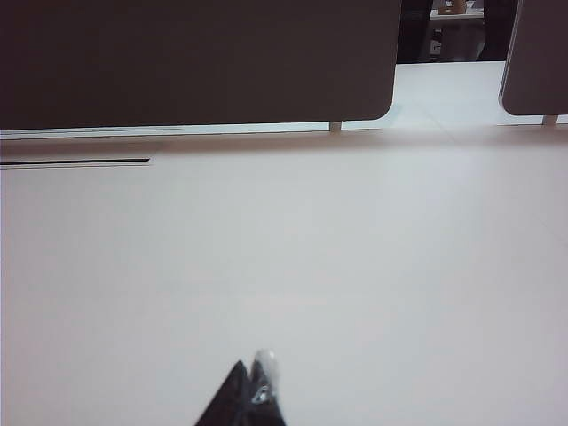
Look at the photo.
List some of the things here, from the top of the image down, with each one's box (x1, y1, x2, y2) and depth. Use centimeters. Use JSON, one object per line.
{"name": "dark brown divider panel", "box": [0, 0, 399, 130], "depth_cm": 70.2}
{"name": "dark brown divider panel", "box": [500, 0, 568, 115], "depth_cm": 71.2}

